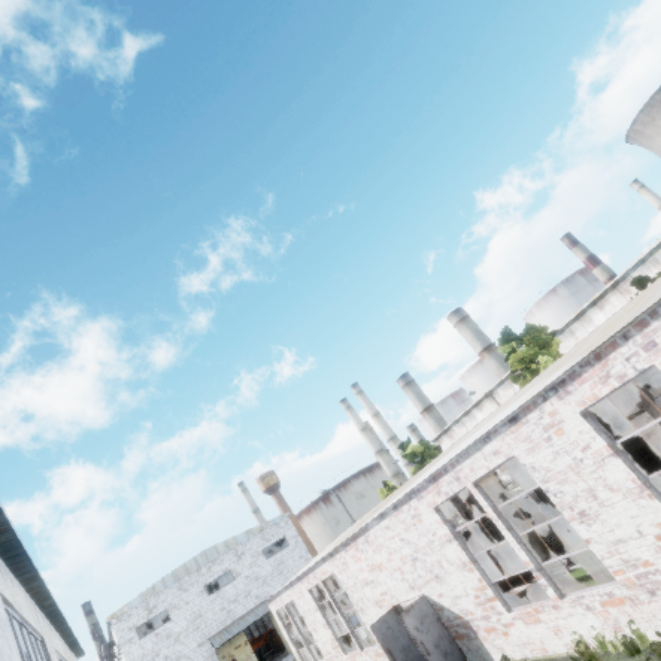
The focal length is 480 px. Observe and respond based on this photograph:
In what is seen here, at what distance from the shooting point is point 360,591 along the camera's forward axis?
18.2 metres

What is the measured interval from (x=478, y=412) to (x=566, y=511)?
4678 centimetres

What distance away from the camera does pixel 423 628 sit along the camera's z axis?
14.3 metres

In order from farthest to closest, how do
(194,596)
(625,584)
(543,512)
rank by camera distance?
1. (194,596)
2. (543,512)
3. (625,584)

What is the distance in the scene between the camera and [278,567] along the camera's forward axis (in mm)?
46209

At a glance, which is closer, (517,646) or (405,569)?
(517,646)

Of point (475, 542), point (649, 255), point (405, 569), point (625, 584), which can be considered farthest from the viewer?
point (649, 255)

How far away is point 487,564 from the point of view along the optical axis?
25502 millimetres

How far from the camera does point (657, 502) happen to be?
876 centimetres

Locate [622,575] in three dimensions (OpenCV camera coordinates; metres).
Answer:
(5.88, 4.98, 9.63)

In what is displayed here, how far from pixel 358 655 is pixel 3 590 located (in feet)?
56.2

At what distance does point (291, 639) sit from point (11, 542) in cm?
2289

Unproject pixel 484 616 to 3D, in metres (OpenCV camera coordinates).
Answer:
(4.27, 8.06, 13.13)

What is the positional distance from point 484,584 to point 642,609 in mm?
4096

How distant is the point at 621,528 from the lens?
941cm

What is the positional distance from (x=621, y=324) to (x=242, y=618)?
146ft

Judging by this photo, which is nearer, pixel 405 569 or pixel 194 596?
pixel 405 569

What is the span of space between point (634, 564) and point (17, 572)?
12.5m

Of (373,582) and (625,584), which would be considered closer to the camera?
(625,584)

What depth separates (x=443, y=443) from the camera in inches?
2393

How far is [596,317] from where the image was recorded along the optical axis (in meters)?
42.4

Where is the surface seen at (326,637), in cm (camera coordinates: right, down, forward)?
(-25, 1475, 2208)

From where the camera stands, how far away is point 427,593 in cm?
1488
